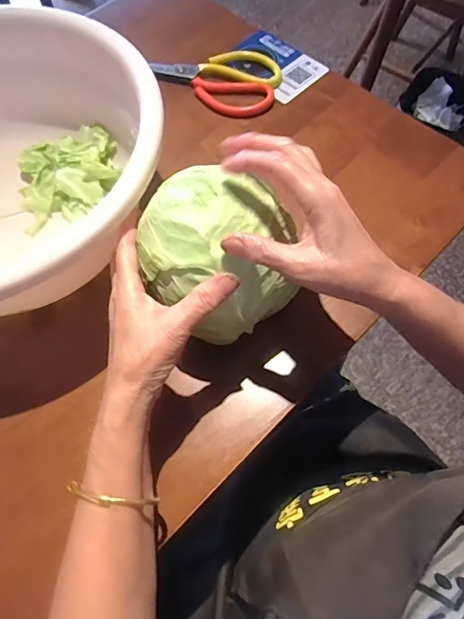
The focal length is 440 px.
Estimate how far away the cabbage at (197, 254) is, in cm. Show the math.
Edge pixels: (217, 165), (217, 345)
True size ≈ 14.6 cm
Size in the image = 345 - 165 = 180 px
Depth = focal length * true size / size in the image = 440 * 14.6 / 180 = 35.7 cm
